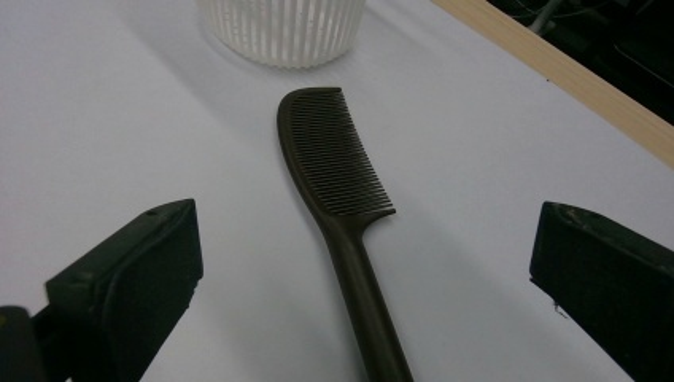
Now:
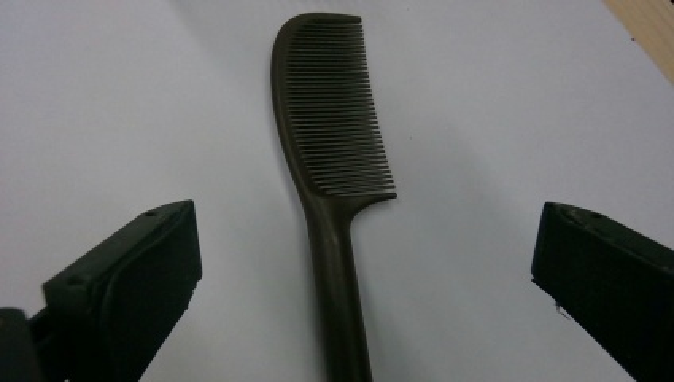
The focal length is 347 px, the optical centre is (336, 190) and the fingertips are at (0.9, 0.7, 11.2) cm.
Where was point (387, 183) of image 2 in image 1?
[385, 203]
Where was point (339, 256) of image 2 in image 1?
[357, 260]
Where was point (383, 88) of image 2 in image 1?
[368, 134]
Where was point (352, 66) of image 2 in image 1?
[340, 121]
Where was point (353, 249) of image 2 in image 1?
[368, 255]
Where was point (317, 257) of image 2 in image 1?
[338, 264]
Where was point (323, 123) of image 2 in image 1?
[325, 163]
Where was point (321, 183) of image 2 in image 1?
[332, 208]
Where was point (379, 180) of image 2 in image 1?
[378, 201]
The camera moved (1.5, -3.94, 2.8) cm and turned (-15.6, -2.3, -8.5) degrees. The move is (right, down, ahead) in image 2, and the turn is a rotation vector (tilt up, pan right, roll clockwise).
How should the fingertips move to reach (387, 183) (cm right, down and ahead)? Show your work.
In image 1: (385, 203)
Lens distortion: small
Without the rotation = (385, 203) rotated by (15.6, 2.3, 8.5) degrees = (405, 116)
Shift in y = 116 - 183 = -67 px
Pixels from centre = 116 - 190 = -74 px
Depth = (focal length * move down - pixels from centre * move ahead) / shift = (347 * (-3.94) - (-74) * 2.8) / (-67) = (-1367.18 - (-207.2)) / (-67) = -1159.98 / (-67) = 17.3 cm
Right of the camera = (x - centre x) * depth / focal length = (387 - 336) * 17.3 / 347 = 2.5 cm
Down from the camera = (y - centre y) * depth / focal length = (183 - 190) * 17.3 / 347 = -0.3 cm
From the fingertips = (right, down, depth) - fingertips = (2.5, -0.3, 17.3) - (0.9, 0.7, 11.2) = (1.6, -1.0, 6.1) cm
Between the fingers? no
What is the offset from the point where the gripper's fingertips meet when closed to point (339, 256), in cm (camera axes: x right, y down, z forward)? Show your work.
In image 1: (357, 260)
Lens distortion: small
Without the rotation = (357, 260) rotated by (15.6, 2.3, 8.5) degrees = (367, 168)
Shift in y = 168 - 256 = -88 px
Pixels from centre = 168 - 190 = -22 px
Depth = (focal length * move down - pixels from centre * move ahead) / shift = (347 * (-3.94) - (-22) * 2.8) / (-88) = (-1367.18 - (-61.6)) / (-88) = -1305.58 / (-88) = 14.8 cm
Right of the camera = (x - centre x) * depth / focal length = (339 - 336) * 14.8 / 347 = 0.1 cm
Down from the camera = (y - centre y) * depth / focal length = (256 - 190) * 14.8 / 347 = 2.8 cm
From the fingertips = (right, down, depth) - fingertips = (0.1, 2.8, 14.8) - (0.9, 0.7, 11.2) = (-0.8, 2.1, 3.6) cm
Between the fingers? no
